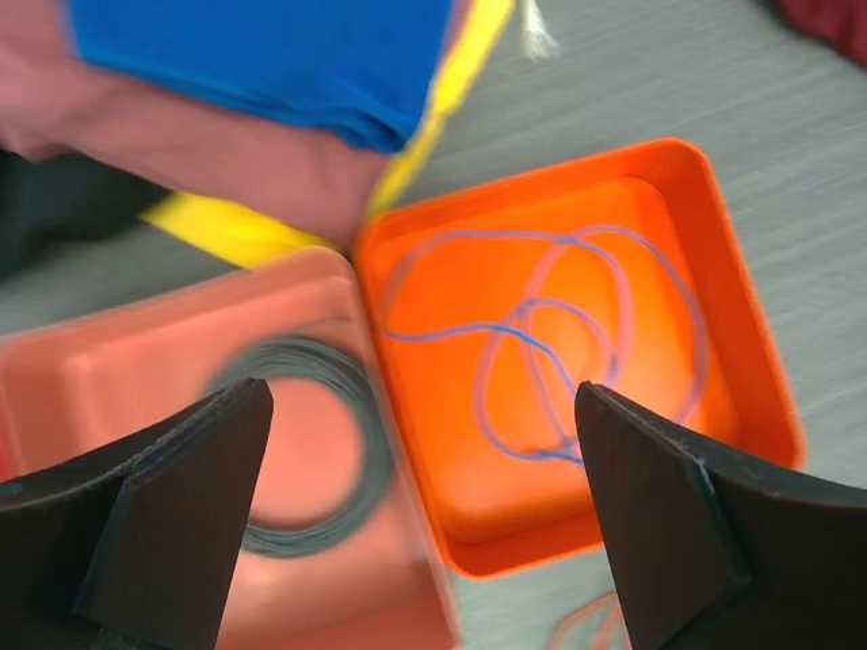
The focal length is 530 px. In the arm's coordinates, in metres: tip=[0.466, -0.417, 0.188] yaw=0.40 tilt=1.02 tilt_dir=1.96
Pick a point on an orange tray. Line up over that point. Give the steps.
Orange tray: pixel (504, 513)
Where the gripper would land: (422, 399)
Gap right in the picture: about 0.046 m
Gap up in the picture: about -0.065 m
Picture right, in the arm's axes = (cos(yaw), sin(yaw)) = (cos(0.40), sin(0.40)) = (0.921, 0.389)
Picture up, in the arm's axes = (-sin(yaw), cos(yaw)) = (-0.389, 0.921)
Move = gap right * picture right + gap up * picture up = 0.046 * (0.921, 0.389) + (-0.065) * (-0.389, 0.921) = (0.068, -0.042) m
Target = tip + move = (0.466, -0.417) + (0.068, -0.042) = (0.534, -0.459) m
Distance to move = sqrt(0.068^2 + (-0.042)^2) = 0.080 m
Already lined up (within 0.02 m)? 0.080 >= 0.02, so no
